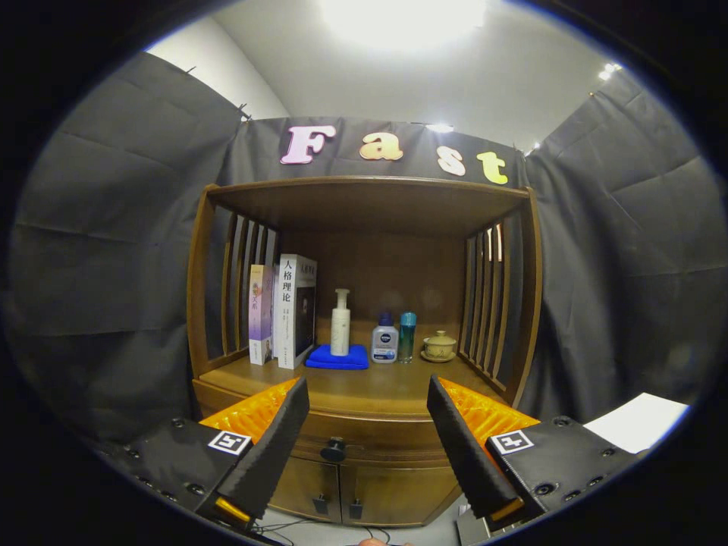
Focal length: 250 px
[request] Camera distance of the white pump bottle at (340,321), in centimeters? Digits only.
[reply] 56.2
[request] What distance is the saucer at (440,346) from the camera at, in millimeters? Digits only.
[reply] 539
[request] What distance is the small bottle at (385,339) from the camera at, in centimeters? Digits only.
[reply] 54.3
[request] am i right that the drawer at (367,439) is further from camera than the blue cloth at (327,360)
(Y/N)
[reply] N.
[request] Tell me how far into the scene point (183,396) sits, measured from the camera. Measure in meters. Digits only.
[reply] 0.668
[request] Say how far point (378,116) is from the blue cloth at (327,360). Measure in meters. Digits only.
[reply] 2.649
